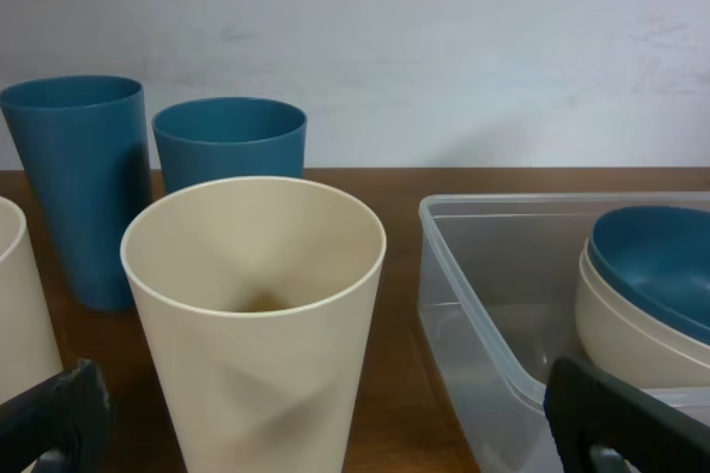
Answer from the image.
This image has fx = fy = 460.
- For someone standing behind the camera and looking the same way, is the blue bowl at pixel column 689, row 261 to their left or right? Return JSON.
- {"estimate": "right"}
- Suppose the container at pixel column 505, row 240 gets flicked horizontally so it leaves the picture as soon as possible. Does it go right or left? Return JSON.
- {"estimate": "right"}
- Would the centre of the photo get closer to the blue cup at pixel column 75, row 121 if the blue cup were nudged slightly leftward? Return JSON.
- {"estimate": "no"}
